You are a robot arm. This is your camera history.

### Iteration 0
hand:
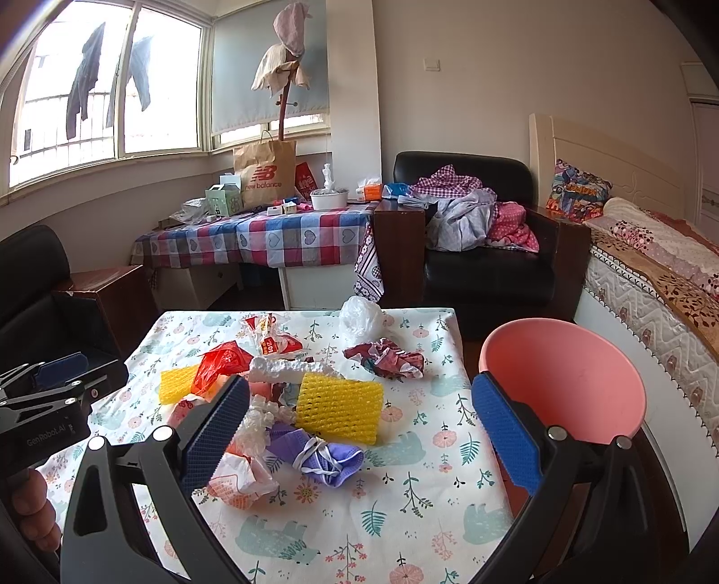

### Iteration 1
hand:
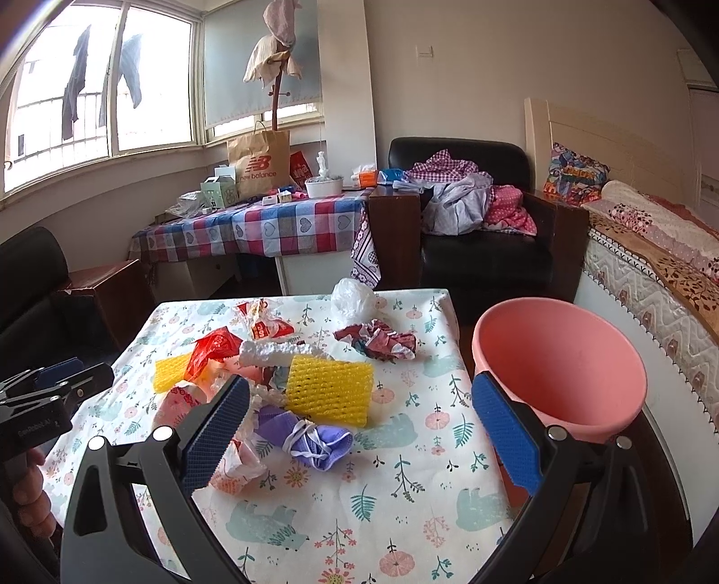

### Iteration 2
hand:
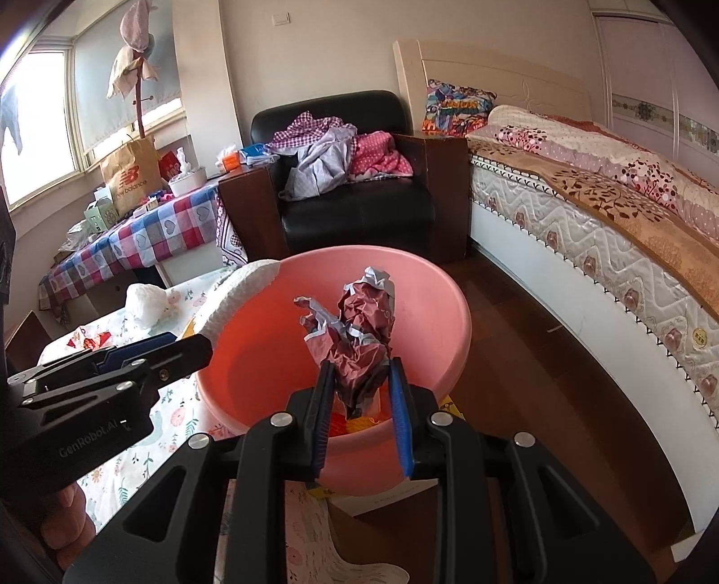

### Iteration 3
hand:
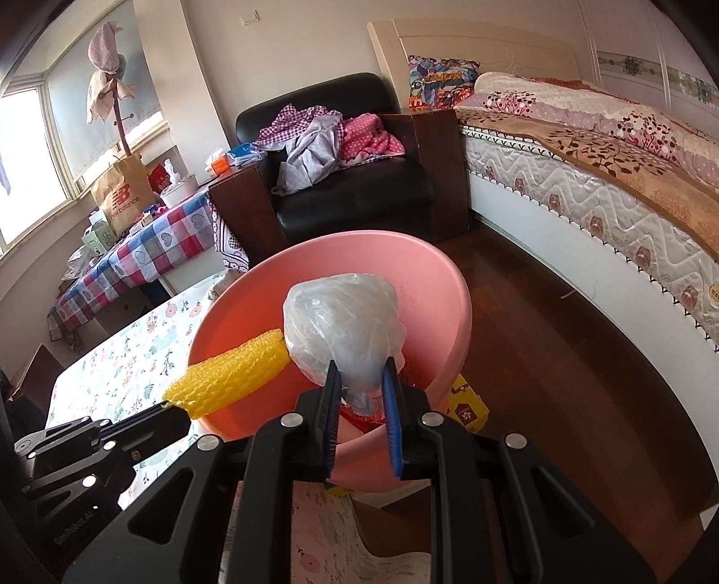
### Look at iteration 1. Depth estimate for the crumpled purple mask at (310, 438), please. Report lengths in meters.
0.202 m

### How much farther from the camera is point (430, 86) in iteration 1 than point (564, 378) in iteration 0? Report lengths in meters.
0.921 m

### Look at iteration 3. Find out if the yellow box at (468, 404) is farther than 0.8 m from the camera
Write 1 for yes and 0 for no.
0

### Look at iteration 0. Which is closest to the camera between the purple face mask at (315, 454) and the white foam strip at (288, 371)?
The purple face mask

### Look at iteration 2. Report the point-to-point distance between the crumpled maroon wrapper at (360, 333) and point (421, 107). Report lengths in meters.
1.572 m

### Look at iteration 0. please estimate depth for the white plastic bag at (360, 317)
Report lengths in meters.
0.353 m

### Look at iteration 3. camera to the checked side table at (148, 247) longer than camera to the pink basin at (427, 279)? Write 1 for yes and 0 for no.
1

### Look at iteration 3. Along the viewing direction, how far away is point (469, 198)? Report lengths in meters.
1.056 m

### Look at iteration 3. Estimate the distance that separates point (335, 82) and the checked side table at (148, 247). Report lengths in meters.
1.188 m

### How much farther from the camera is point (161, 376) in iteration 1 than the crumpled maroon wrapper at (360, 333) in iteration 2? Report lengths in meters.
0.133 m

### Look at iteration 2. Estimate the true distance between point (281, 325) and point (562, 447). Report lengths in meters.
0.726 m

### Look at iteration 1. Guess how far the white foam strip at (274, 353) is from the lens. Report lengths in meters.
0.260 m

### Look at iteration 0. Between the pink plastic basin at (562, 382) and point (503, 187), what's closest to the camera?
The pink plastic basin at (562, 382)

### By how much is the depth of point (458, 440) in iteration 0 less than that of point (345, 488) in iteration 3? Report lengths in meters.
0.091 m

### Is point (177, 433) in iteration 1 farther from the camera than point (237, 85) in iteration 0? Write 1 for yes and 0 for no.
0

